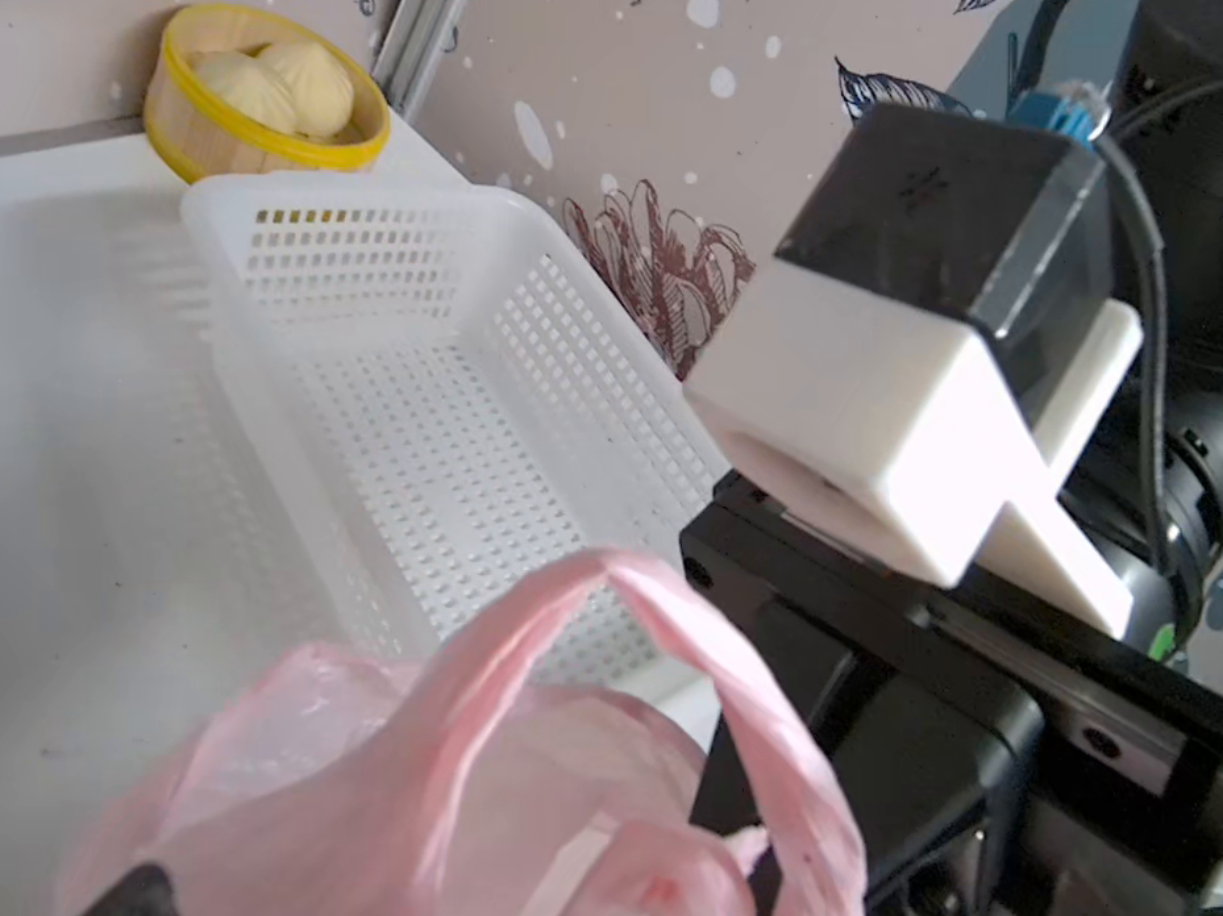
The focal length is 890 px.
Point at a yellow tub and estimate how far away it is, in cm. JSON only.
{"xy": [208, 140], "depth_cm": 59.9}
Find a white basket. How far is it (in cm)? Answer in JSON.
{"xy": [471, 425], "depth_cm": 60.7}
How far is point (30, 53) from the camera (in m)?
0.582
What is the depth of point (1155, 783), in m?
0.140
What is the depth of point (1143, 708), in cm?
14.1
